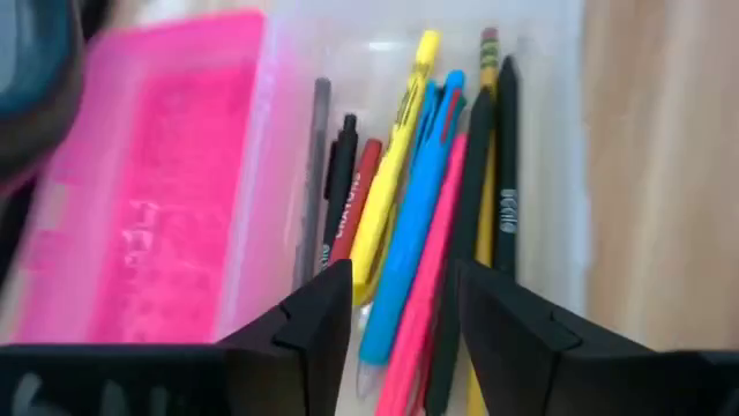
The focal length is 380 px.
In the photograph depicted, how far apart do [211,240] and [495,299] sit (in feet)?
0.56

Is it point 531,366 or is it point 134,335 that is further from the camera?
point 134,335

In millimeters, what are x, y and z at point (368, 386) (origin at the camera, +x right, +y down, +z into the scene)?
(-1, 71, 152)

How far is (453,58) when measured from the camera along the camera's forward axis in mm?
180

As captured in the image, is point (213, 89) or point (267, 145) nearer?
point (267, 145)

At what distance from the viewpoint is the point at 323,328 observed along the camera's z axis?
7.0 cm

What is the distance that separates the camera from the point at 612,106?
0.16 metres

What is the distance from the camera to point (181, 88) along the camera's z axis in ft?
0.77

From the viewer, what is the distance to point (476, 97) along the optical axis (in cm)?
17.0

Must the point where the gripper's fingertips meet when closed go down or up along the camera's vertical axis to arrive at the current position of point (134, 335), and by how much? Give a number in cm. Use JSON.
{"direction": "down", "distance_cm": 5.1}

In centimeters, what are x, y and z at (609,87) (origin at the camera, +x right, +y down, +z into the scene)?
(10.2, -5.3, 15.9)

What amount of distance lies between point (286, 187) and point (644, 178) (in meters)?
0.15

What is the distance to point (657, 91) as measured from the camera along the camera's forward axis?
0.501 ft

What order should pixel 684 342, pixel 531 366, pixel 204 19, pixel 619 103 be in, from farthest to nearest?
pixel 204 19 → pixel 619 103 → pixel 684 342 → pixel 531 366

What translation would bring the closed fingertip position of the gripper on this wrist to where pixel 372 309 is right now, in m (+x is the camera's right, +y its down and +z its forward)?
(-0.010, 0.021, 0.045)

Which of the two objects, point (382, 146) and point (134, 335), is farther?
point (134, 335)

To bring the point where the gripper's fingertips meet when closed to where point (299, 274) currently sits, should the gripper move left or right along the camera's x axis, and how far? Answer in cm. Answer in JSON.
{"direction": "left", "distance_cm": 4.3}

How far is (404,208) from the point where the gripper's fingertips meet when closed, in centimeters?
5.2

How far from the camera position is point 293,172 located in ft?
0.59

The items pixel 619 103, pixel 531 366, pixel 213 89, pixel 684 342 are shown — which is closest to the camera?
pixel 531 366

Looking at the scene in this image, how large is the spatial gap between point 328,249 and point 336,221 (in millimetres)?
13

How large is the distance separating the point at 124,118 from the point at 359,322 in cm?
20.1

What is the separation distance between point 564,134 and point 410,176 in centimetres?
6.9

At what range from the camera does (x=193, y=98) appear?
0.754 ft

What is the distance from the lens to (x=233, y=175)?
0.21m

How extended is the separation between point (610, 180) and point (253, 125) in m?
0.15

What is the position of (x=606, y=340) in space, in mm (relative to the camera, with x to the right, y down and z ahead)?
(38, 21, 61)
